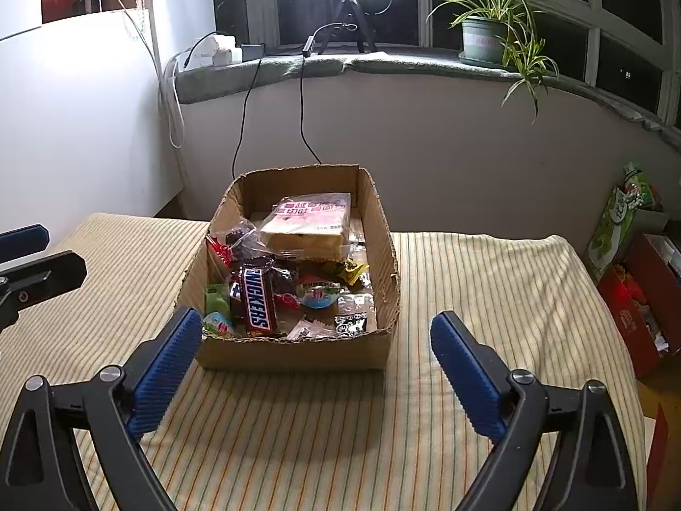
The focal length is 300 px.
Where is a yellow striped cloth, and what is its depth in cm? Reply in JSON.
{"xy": [483, 272], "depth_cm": 29.6}
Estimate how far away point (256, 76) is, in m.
0.582
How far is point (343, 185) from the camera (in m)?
0.402
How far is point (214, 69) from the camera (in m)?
0.593
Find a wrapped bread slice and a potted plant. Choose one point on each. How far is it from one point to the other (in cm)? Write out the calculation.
Wrapped bread slice: pixel (306, 227), depth ≈ 28.5 cm
Potted plant: pixel (488, 33), depth ≈ 45.0 cm
Difference in the image plane ≈ 54.3 cm
Depth difference = 45.0 - 28.5 = 16.5 cm
Total distance = √(difference in the image plane² + depth difference²) = √(54.3² + 16.5²) = 56.8 cm
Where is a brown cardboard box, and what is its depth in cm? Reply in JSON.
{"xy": [297, 352], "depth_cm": 19.2}
